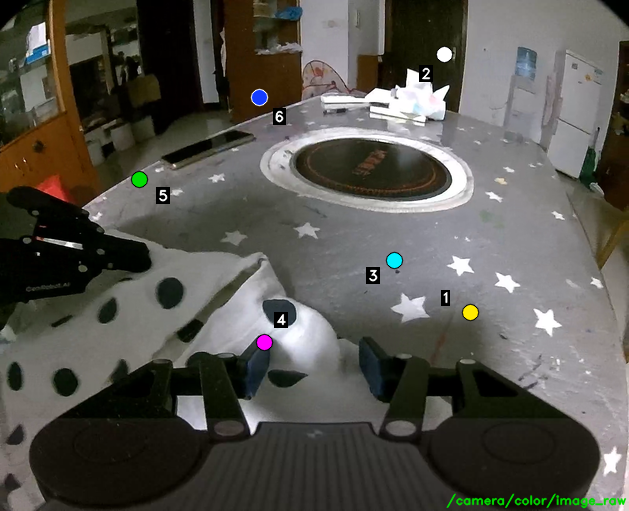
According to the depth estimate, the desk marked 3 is 24 centimeters from the camera.
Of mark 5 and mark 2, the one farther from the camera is mark 2.
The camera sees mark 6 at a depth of 259 centimeters.
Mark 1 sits 20 centimeters from the camera.
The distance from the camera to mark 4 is 12 centimeters.
